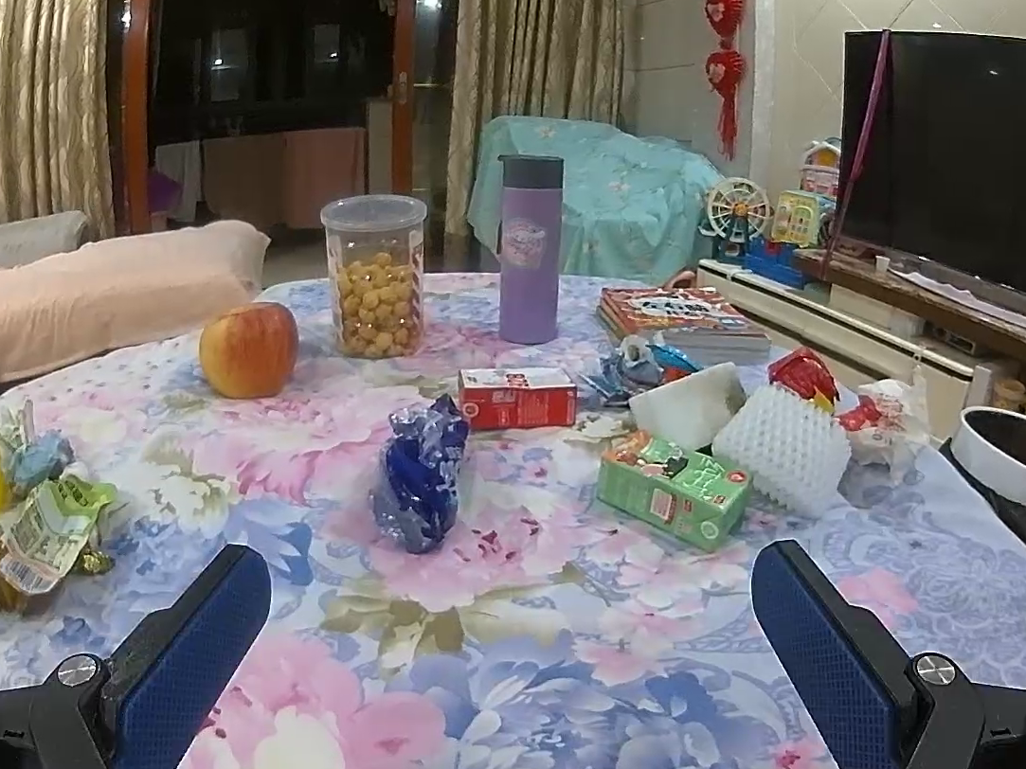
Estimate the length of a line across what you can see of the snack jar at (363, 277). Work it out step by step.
Physical size ~ 9.0 cm
Endpoints: (329, 277), (422, 277)
Apparent size = 422 - 329 = 93 px
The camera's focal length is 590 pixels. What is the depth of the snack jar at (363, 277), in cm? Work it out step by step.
Distance = focal length * physical size / apparent size = 590 * 9.0 / 93 = 57.1 cm
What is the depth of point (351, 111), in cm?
343.8
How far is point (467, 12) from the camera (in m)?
2.338
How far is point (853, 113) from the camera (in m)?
1.448
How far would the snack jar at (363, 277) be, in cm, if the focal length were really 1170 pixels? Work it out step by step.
Distance = focal length * physical size / apparent size = 1170 * 9.0 / 93 = 113.2 cm
